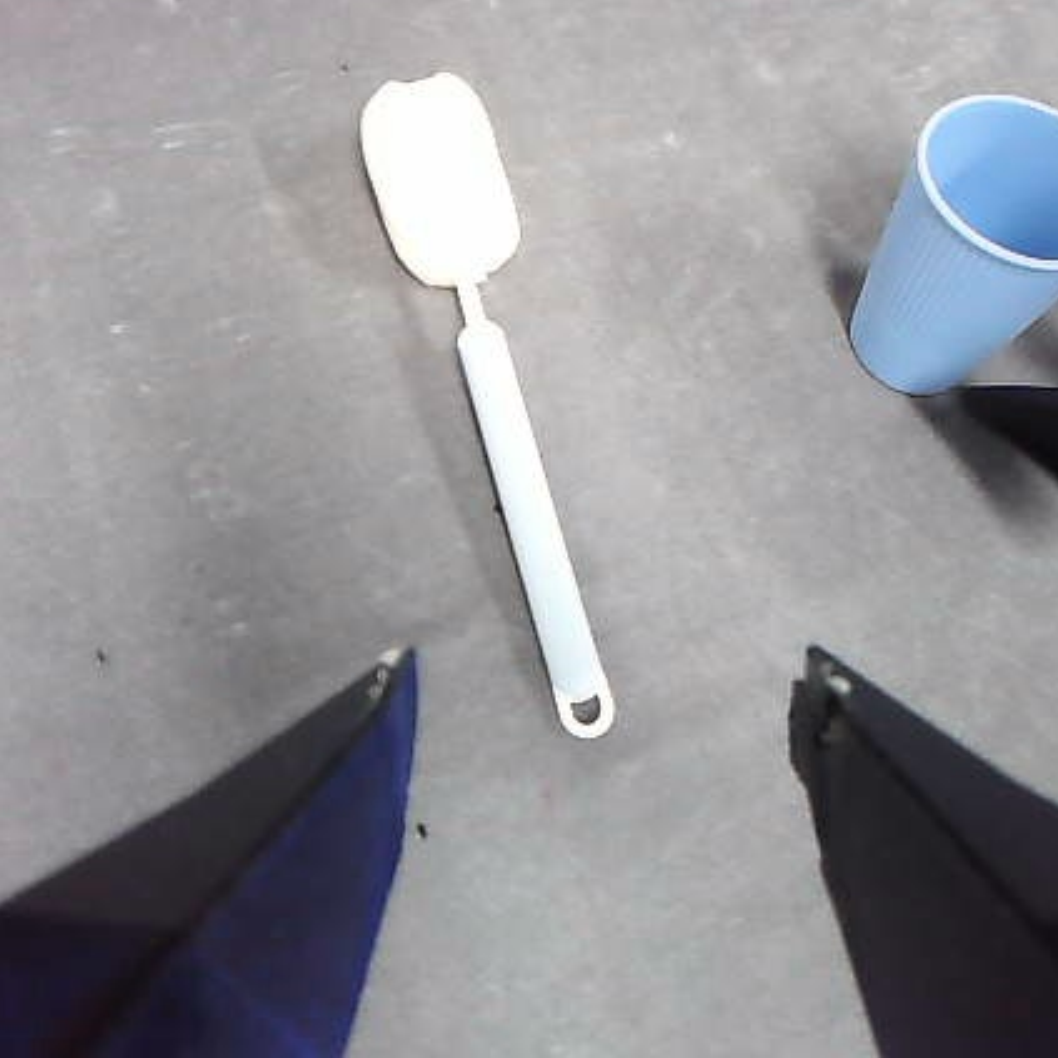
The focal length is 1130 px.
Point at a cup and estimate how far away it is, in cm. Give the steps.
Location: (1016, 201)
Opposite edges: (911, 169), (1038, 317)
Apparent size = √((1038 - 911)² + (317 - 169)²) = 195 px
Real size ≈ 7.3 cm
Depth = focal length × real size / apparent size = 1130 × 7.3 / 195 = 42.3 cm
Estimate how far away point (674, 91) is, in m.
0.584
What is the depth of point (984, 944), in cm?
8.4
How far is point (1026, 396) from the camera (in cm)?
45.9
